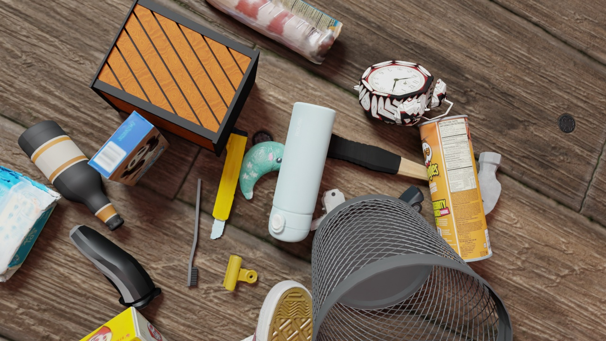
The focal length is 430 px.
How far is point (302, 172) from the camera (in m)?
0.627
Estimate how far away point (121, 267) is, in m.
0.608
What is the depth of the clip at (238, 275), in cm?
67.2
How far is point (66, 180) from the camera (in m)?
0.604
